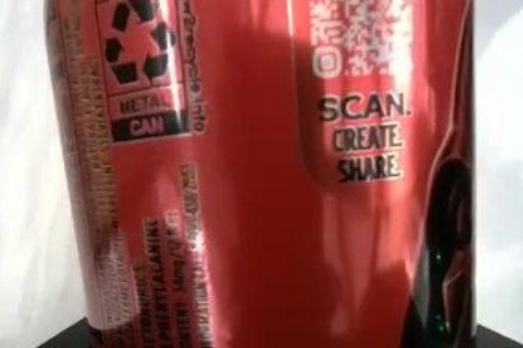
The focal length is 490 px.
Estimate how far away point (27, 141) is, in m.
0.171
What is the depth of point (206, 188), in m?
0.057
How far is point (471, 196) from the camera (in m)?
0.065
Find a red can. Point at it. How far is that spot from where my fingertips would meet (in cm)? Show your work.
Where the fingertips would meet: pixel (262, 324), depth ≈ 11.0 cm
Red can: pixel (265, 84), depth ≈ 5.4 cm
Ahead = object depth - fingertip depth = 5.4 - 11.0 = -5.6 cm
Right of the fingertips ≈ -0.5 cm
Down from the fingertips ≈ -3.7 cm
Total distance = √(ahead² + right² + down²) = √((-5.6)² + (-0.5)² + (-3.7)²) = 6.7 cm
